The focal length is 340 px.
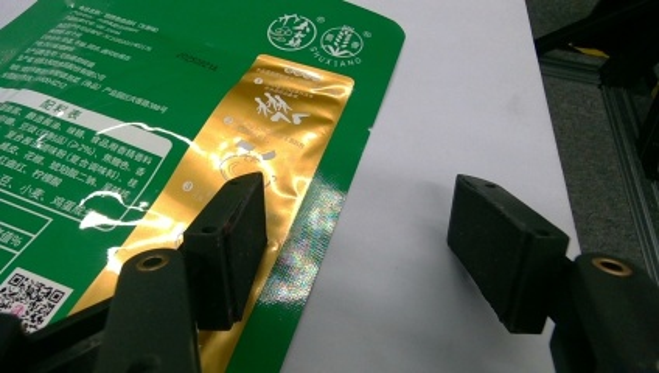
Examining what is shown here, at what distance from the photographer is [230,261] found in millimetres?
68

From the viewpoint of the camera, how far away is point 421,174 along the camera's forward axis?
0.434 feet

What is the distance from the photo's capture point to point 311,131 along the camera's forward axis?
0.450 ft

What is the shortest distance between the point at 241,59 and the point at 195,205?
74 millimetres

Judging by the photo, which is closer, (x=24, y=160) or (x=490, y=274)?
(x=490, y=274)

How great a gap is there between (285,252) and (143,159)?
62 mm

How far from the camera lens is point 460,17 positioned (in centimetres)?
17.9

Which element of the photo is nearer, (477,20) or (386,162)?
(386,162)

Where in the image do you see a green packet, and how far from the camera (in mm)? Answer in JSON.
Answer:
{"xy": [117, 131], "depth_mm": 126}

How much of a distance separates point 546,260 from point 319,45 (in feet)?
0.433

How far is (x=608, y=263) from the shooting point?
0.066m

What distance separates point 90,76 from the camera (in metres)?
0.138

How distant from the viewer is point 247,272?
0.258 ft

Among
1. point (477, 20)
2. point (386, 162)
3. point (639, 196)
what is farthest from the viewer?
point (639, 196)

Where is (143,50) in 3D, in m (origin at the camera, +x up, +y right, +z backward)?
(0.060, -0.082, -0.149)

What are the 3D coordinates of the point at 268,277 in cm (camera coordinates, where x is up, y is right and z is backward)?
(-3.0, -2.0, -11.1)

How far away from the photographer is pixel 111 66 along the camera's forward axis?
0.142 meters

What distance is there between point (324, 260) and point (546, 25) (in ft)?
4.346
